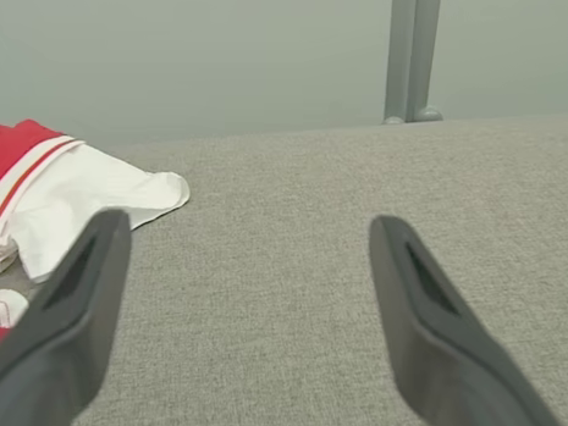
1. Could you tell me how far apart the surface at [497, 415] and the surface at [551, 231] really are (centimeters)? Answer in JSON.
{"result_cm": 29.8}
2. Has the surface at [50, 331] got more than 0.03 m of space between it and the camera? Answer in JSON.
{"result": true}
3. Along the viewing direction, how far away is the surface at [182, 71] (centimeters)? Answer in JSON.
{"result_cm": 73.6}
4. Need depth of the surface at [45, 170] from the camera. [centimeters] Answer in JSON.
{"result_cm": 38.9}
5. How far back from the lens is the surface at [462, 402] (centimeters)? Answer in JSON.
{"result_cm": 7.3}
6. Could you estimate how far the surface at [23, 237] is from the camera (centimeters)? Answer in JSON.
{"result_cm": 30.3}
